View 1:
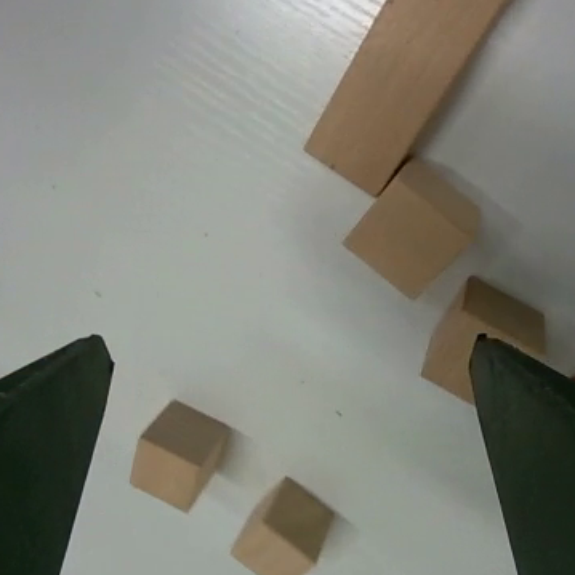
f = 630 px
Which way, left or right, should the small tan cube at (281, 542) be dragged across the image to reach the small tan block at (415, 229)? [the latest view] Right.
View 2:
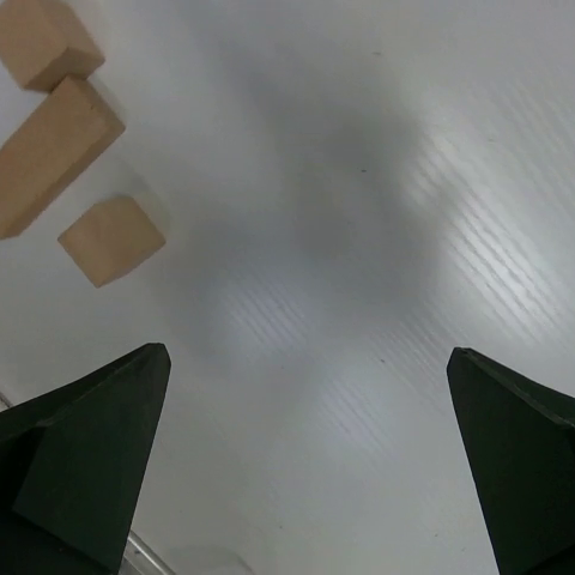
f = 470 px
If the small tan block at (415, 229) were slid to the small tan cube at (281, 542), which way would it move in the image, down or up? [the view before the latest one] Down.
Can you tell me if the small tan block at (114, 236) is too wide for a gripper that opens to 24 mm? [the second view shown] Yes.
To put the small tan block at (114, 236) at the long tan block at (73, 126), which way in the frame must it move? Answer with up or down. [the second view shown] Up.
